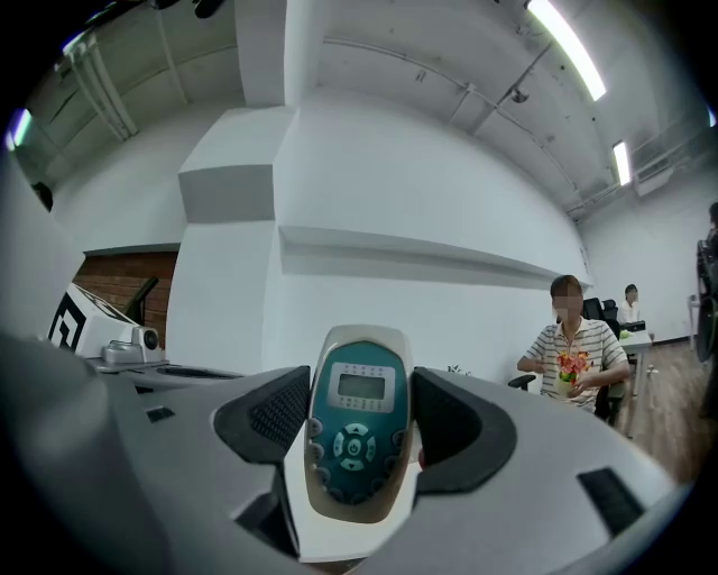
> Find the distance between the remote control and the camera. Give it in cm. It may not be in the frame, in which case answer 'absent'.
6.8 cm
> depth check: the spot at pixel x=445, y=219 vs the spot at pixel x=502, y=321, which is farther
The spot at pixel x=502, y=321
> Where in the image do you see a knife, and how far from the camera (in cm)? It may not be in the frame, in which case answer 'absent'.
absent
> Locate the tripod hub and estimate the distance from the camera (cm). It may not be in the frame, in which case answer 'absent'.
absent
